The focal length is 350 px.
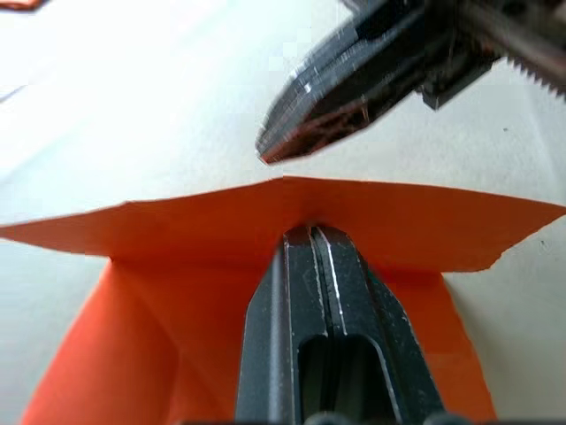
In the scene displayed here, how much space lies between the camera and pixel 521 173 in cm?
18.1

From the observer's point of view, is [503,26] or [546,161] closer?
[503,26]

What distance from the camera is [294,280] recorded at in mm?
65

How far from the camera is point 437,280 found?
14.1 cm

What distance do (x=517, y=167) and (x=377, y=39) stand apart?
0.133 meters

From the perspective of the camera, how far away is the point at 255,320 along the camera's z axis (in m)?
0.063

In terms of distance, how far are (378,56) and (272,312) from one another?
76mm

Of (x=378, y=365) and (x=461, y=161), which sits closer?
(x=378, y=365)

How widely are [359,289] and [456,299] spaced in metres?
0.096

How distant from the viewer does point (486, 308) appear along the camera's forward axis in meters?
0.139

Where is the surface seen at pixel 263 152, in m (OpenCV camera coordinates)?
(-0.007, -0.019, 0.116)

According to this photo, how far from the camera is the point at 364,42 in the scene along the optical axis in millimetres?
98

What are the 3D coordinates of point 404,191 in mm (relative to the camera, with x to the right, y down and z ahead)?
(31, -5, 90)

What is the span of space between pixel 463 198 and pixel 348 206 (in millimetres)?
33

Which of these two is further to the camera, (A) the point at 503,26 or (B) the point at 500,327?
(B) the point at 500,327

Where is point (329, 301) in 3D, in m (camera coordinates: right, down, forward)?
(0.008, 0.017, 0.064)

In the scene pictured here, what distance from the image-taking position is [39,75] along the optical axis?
25.0cm

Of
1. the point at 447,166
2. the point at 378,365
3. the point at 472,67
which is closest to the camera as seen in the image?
the point at 378,365

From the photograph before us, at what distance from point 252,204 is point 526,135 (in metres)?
0.186

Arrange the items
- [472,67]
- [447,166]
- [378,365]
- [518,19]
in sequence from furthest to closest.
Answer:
[447,166]
[472,67]
[518,19]
[378,365]

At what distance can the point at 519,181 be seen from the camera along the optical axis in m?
0.178

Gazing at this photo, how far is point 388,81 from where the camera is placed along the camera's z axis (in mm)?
103

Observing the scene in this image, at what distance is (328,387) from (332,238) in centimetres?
3.0
